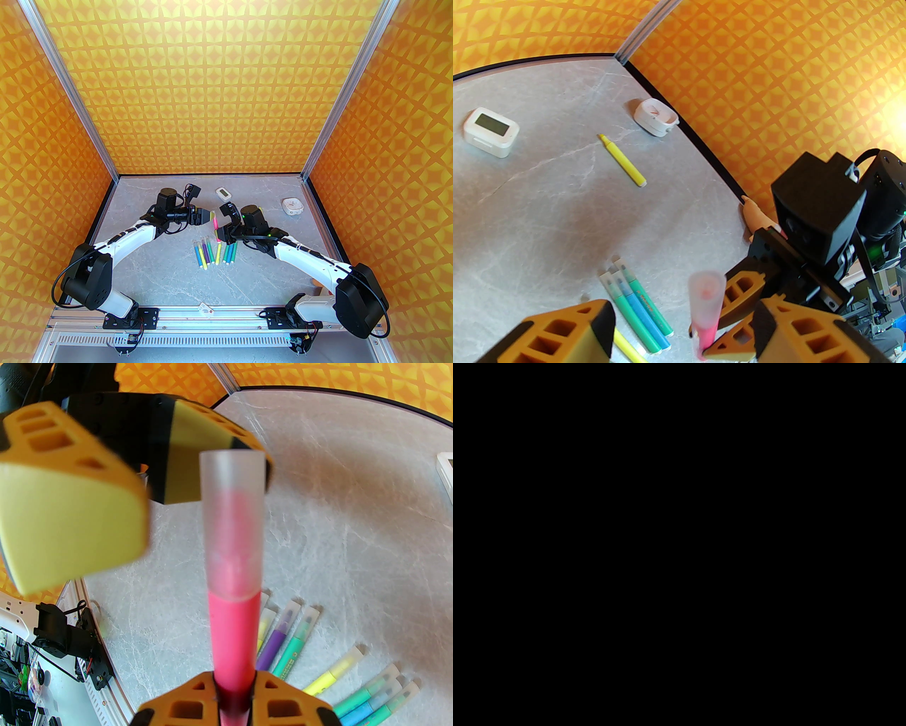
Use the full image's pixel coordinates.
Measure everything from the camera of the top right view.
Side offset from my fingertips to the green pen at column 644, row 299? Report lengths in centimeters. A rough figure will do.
3 cm to the left.
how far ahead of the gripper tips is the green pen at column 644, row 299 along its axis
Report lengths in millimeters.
135 mm.
